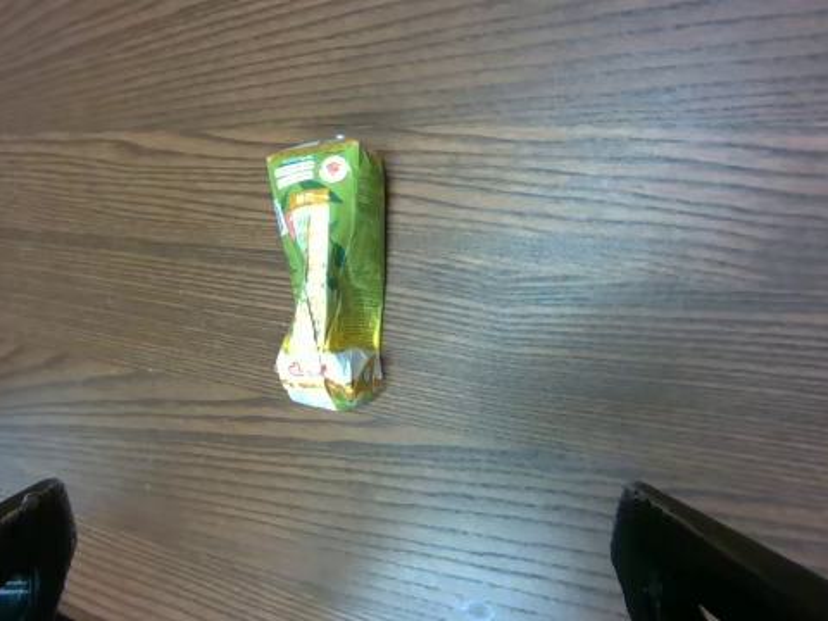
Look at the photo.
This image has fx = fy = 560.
- how far ahead of the gripper tips is the green packet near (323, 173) along its axis
Answer in cm. Tell me briefly.
- The green packet is 21.1cm ahead.
- Gripper-to-green packet alignment offset, please. Answer in cm. Tell me briefly.
- Correction is 1.0cm to the left and 1.6cm up.
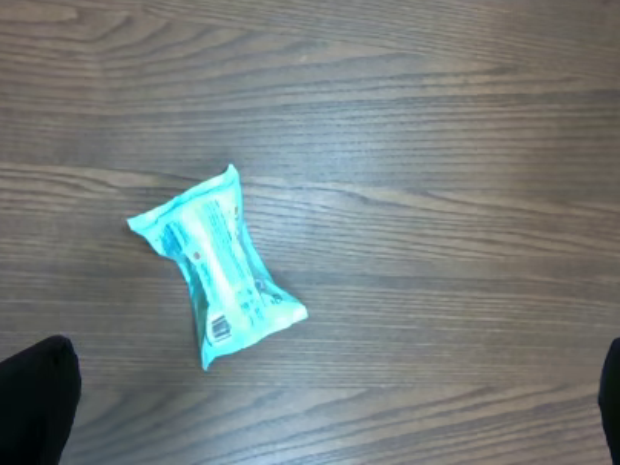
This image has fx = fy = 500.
- how far ahead of the gripper tips is the pale green wipes packet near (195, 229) along its axis
Answer in cm. Tell me briefly.
- The pale green wipes packet is 23.1cm ahead.
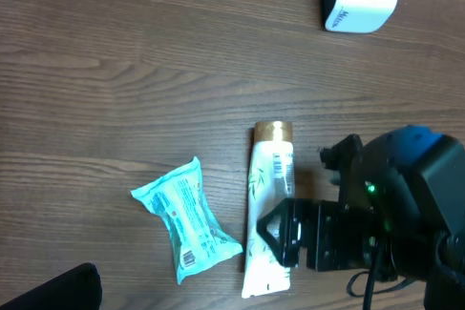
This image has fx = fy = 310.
- how far ahead of the gripper tips is the white tube along its axis
Answer in cm. Tell me briefly.
- The white tube is 25.8cm ahead.
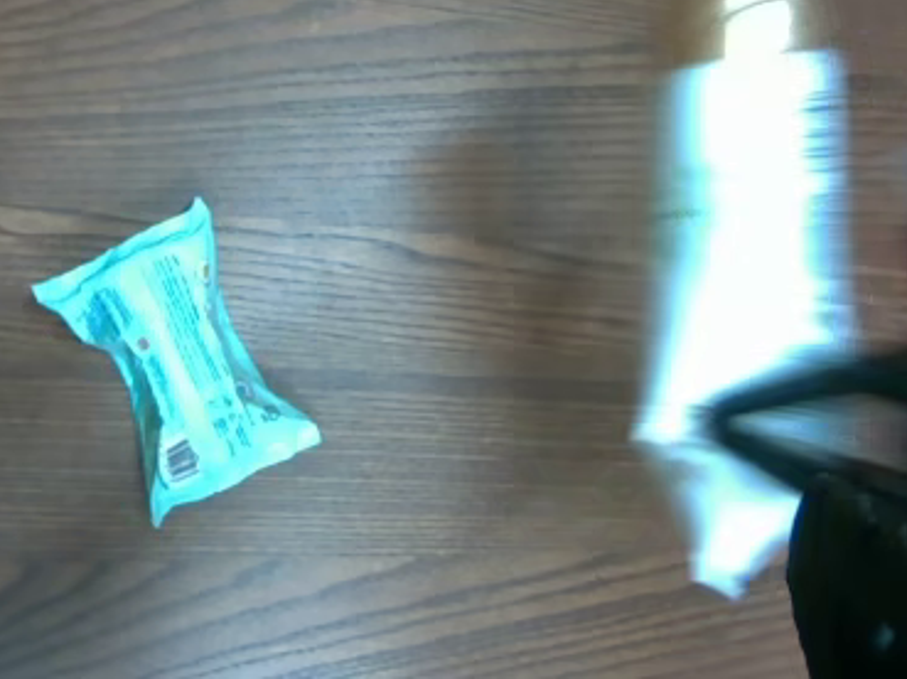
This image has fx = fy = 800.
- how far ahead of the gripper tips is the green packet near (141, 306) along its axis
Answer in cm. Tell me briefly.
- The green packet is 23.1cm ahead.
